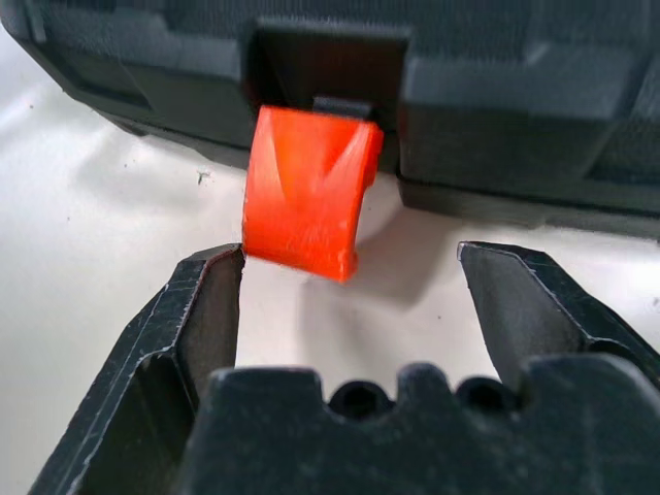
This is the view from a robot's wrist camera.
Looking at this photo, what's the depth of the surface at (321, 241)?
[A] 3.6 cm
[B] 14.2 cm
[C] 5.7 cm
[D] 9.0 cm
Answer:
D
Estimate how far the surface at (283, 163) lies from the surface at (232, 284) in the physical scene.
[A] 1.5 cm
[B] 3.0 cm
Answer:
B
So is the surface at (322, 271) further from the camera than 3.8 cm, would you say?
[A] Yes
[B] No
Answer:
A
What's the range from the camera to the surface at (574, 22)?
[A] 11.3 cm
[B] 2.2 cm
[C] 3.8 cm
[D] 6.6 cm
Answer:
D
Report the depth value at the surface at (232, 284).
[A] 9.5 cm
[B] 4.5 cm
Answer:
A
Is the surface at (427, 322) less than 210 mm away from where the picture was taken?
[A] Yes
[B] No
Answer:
A
